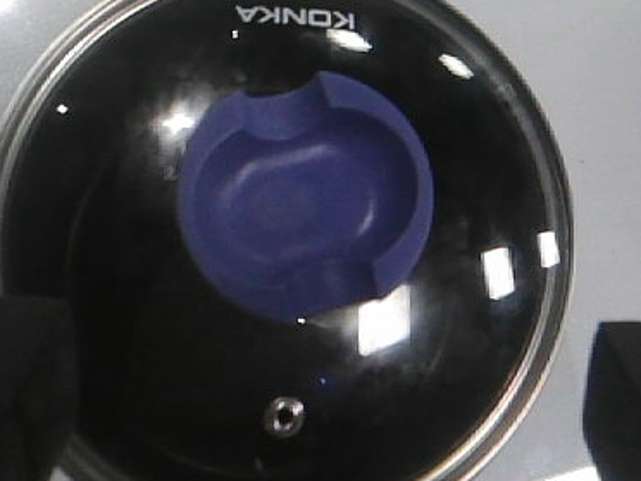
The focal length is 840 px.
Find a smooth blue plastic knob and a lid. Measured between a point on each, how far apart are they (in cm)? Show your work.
Smooth blue plastic knob: at (307, 181), depth ≈ 20.3 cm
Lid: at (273, 140), depth ≈ 20.4 cm
Gap across the image ≈ 1.3 cm
Depth gap = 20.4 − 20.3 = 0.1 cm
Straight-line distance = √(gap across the image² + depth gap²) = √(1.3² + 0.1²) = 1.3 cm
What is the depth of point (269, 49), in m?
0.25
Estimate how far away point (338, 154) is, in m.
0.21
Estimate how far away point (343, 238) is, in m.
0.20
